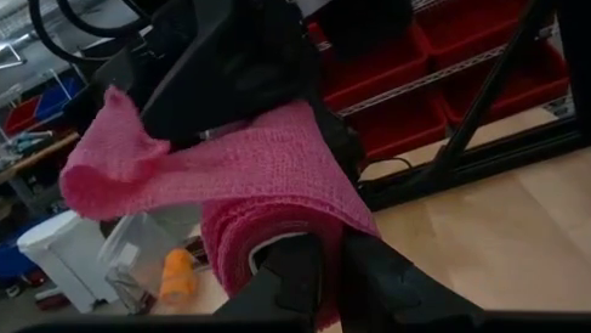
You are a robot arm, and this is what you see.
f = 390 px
The small roll seen at 266,230 sits 4 inches from the camera.
Of the loose strip seen at 103,157 and point 9,176, the one with the larger depth is point 9,176.
The direct distance between the small roll seen at 266,230 and the loose strip seen at 103,157 works out to 2 inches.
